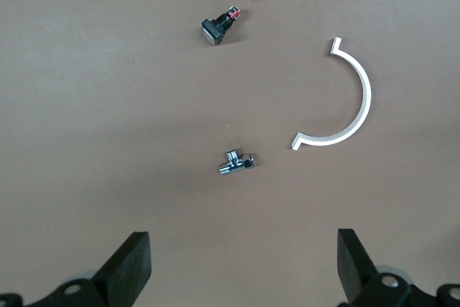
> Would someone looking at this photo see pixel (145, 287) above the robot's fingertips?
Nope.
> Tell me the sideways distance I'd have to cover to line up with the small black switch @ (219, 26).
5.9 centimetres left.
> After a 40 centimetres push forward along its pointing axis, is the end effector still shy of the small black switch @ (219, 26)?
Nope.
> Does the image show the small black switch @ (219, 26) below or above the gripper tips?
Above.
